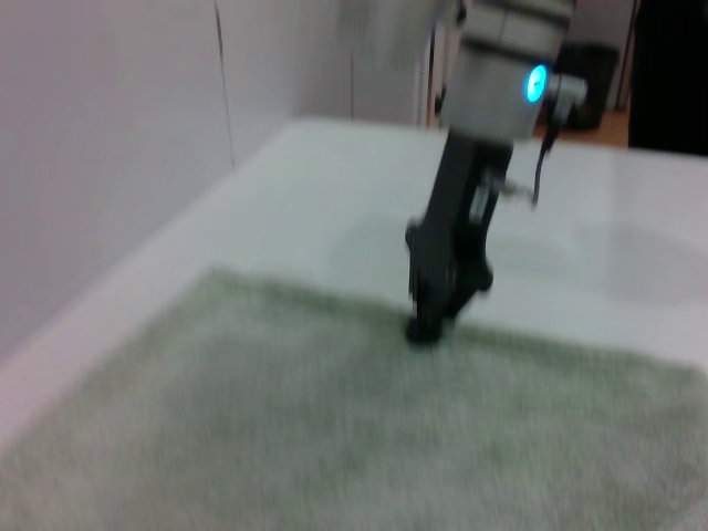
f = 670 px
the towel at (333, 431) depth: 0.36 meters.
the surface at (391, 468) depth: 0.34 meters.
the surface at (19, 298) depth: 0.43 meters.
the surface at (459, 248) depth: 0.39 meters.
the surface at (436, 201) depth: 0.40 meters.
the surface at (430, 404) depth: 0.38 meters.
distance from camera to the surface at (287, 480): 0.34 meters.
